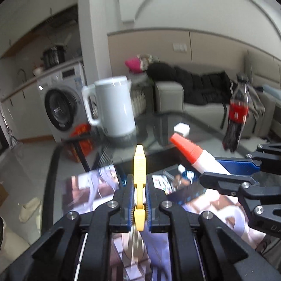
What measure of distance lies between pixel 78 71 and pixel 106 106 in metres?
0.860

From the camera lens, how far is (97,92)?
464 mm

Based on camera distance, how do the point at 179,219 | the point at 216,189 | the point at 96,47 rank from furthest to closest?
the point at 96,47 → the point at 216,189 → the point at 179,219

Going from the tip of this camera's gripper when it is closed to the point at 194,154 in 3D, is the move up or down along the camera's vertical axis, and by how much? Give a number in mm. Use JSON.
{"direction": "up", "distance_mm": 25}

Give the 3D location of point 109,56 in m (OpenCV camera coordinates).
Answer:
(-0.387, -1.062, 1.410)

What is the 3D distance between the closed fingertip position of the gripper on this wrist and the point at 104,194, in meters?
0.207

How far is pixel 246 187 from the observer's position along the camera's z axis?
7.9cm

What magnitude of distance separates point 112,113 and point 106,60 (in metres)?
1.158

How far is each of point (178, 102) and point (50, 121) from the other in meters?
1.375

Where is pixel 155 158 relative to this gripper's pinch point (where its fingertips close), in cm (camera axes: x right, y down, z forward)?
(3.7, 0.6, 18.2)

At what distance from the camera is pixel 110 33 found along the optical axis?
48.89 inches

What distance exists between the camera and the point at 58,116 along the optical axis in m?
1.224

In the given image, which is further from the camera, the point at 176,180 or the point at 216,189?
the point at 176,180

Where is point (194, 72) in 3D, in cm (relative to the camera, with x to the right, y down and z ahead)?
(69.3, -87.9, 145.9)

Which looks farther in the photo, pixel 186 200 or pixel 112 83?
pixel 112 83

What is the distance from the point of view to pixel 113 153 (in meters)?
0.444

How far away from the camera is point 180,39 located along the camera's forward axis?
1251 mm

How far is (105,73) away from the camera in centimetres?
126.4

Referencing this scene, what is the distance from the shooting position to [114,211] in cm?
7.4

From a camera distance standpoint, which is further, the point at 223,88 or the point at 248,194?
the point at 223,88

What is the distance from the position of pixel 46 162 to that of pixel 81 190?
119.8cm

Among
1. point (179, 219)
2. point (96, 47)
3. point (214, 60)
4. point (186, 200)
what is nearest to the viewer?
point (179, 219)

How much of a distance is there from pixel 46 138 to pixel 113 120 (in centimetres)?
162.1

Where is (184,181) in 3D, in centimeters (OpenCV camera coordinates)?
(9.1, 8.2, 25.2)

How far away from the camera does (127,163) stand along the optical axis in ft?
0.954

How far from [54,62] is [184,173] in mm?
1574

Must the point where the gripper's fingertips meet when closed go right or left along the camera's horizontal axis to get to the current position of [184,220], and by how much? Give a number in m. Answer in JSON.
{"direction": "right", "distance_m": 0.026}
